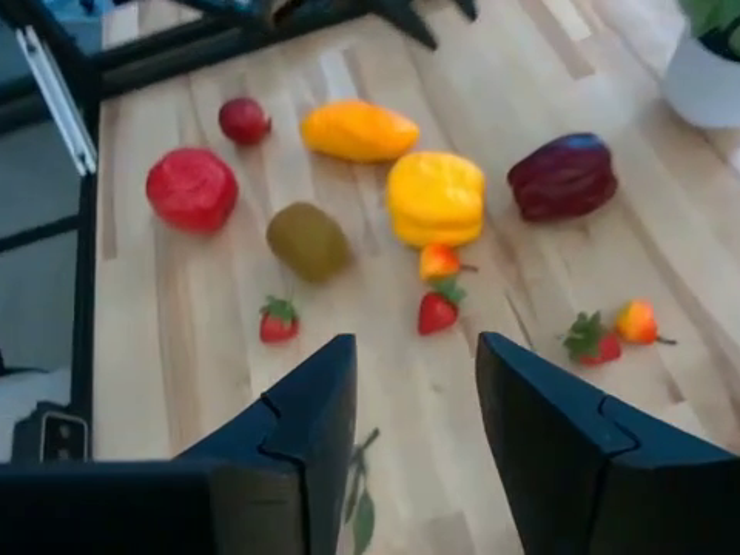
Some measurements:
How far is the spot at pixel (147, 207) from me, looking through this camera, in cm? 52.3 cm.
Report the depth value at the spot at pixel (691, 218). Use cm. 40.9 cm.
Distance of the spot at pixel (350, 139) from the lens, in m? 0.469 m.
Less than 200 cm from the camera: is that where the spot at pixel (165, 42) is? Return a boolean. True
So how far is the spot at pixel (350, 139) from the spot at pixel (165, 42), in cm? 32.0 cm.
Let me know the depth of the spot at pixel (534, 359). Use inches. 3.5 in.
